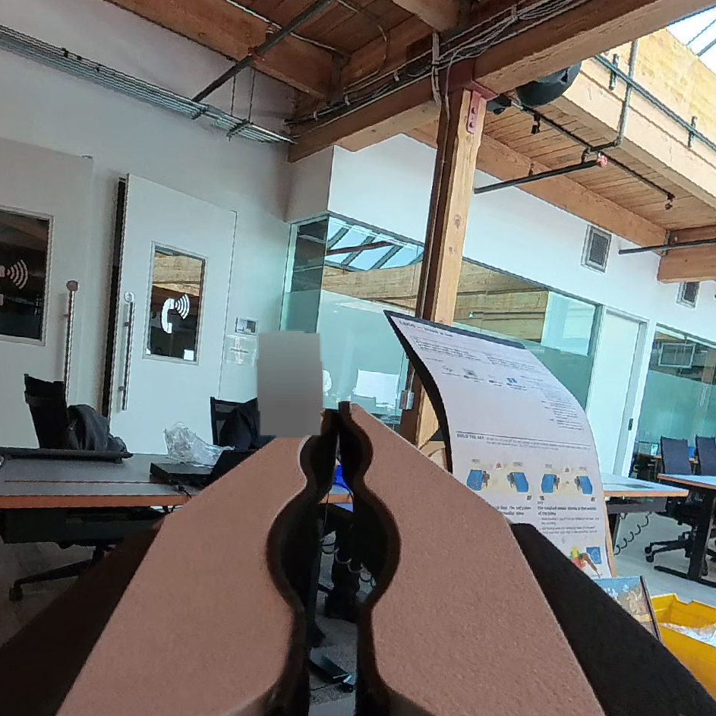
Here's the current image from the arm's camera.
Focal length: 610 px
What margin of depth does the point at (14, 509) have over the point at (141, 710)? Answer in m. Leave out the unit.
1.40
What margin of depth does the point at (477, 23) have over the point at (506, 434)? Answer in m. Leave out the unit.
2.98
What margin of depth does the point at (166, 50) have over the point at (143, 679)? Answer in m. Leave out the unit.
4.62
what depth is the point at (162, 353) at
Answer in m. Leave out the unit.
4.65
